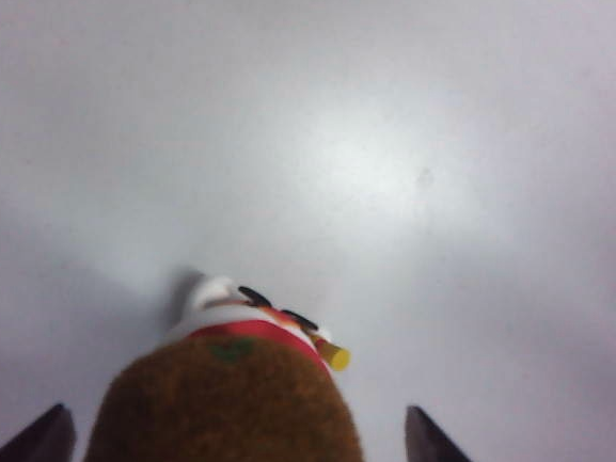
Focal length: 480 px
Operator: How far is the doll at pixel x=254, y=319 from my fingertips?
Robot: The doll at pixel x=254, y=319 is 0.040 m away.
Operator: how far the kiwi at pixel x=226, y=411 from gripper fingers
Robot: 0.023 m from the fingertips.
